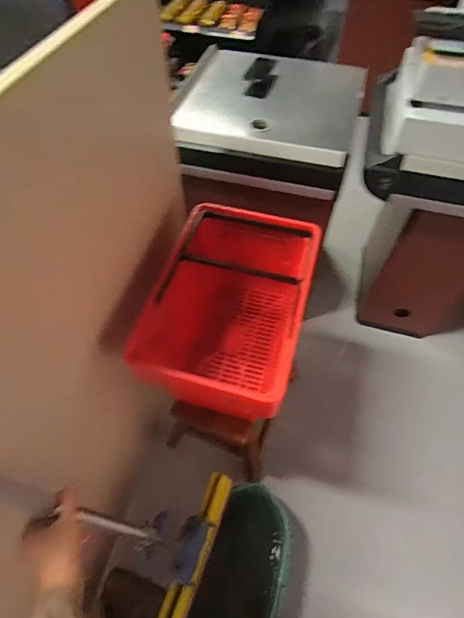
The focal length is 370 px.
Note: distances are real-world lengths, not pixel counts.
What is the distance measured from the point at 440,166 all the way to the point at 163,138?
70.6 cm

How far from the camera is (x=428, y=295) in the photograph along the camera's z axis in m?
1.410

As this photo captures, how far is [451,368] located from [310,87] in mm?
1298

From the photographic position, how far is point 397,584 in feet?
5.984

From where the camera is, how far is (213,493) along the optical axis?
3.294ft

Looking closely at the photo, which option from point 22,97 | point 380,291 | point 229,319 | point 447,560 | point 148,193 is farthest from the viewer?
point 447,560

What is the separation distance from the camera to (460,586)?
1.861m

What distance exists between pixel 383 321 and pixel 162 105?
125.5cm

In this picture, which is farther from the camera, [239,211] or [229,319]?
[229,319]

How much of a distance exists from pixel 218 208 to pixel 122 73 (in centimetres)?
36.9

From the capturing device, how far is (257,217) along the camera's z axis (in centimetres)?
93.9

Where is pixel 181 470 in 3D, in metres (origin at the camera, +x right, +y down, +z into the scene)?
(-0.197, 0.630, 1.433)

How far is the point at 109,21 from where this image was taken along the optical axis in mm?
787

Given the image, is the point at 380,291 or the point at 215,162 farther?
the point at 380,291

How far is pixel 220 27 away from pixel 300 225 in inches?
76.43

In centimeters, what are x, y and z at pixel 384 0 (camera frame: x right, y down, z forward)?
(71.3, -144.6, 172.1)

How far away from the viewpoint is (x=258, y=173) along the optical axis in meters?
1.040

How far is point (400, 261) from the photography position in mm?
1395

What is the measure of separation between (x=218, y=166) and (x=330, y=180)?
30.9cm

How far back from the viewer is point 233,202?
1.087 m

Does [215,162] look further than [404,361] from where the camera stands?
No

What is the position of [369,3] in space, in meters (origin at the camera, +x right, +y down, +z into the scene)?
(0.664, -1.477, 1.774)

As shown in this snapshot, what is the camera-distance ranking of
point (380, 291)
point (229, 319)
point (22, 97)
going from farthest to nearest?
point (380, 291) > point (229, 319) > point (22, 97)
